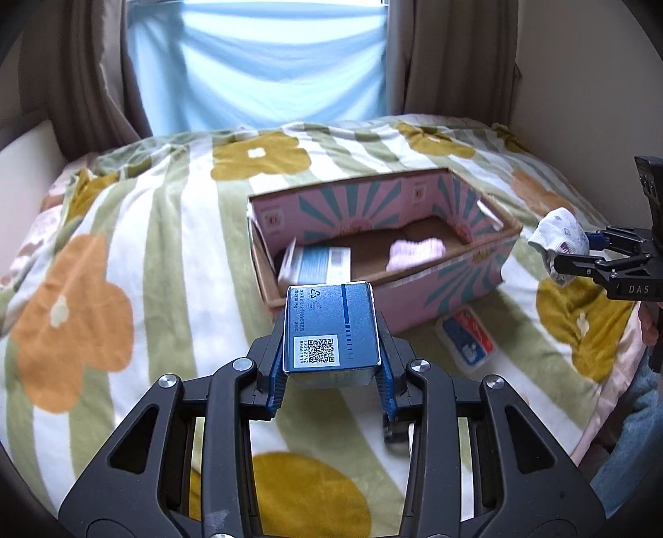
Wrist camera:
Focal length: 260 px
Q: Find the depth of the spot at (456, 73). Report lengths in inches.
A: 34.0
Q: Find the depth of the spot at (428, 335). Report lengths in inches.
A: 11.1
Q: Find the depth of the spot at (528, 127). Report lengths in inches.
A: 34.9
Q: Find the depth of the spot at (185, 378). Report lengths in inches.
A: 8.7
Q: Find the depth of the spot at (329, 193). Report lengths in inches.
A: 13.2
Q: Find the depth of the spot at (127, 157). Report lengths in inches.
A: 20.6
